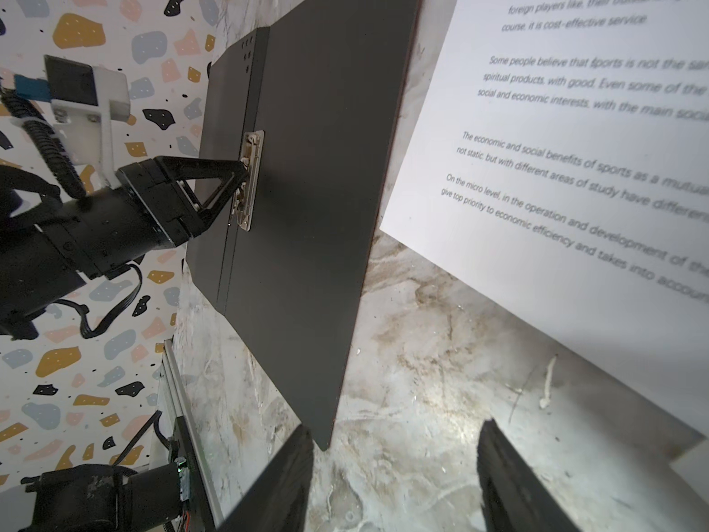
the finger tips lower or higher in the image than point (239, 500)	higher
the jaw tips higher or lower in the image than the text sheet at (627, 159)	lower
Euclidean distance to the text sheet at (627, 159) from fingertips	11.1 cm
